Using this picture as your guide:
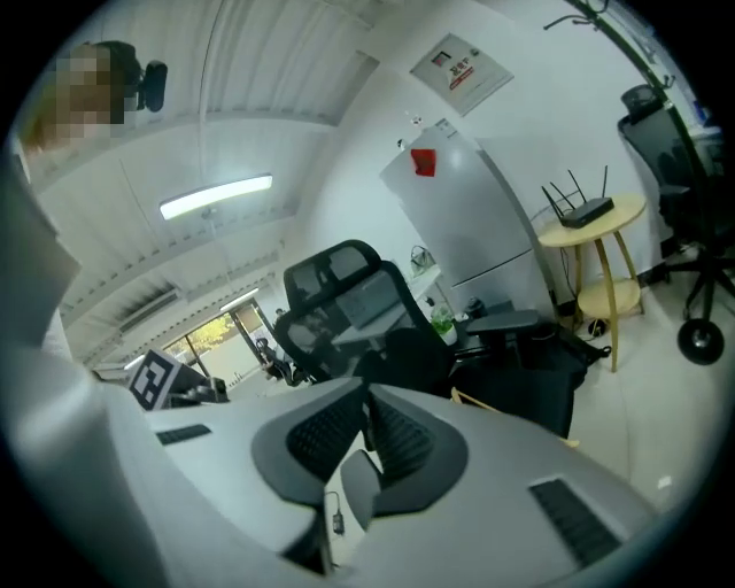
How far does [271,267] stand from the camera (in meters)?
4.597

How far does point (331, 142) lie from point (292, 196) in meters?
1.305

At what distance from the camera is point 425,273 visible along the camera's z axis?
1344 millimetres

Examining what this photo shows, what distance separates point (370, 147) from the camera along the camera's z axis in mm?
1476

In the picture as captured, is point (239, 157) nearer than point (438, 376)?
No

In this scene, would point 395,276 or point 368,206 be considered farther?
point 368,206

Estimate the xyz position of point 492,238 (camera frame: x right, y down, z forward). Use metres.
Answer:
(0.676, -0.281, 0.787)

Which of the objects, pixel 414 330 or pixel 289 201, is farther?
pixel 289 201

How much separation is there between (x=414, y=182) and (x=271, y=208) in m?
2.742

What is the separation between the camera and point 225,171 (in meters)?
1.436

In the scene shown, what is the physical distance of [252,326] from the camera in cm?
470.0

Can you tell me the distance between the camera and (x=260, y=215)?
8.567ft

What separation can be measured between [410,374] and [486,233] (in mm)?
810

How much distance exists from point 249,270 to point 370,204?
372.7 centimetres

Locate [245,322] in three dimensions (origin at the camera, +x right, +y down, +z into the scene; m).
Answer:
(-3.700, 0.967, 4.618)

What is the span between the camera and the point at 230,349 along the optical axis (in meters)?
4.189

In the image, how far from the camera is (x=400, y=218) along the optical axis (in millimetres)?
1656

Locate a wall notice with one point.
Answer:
(459, 63)
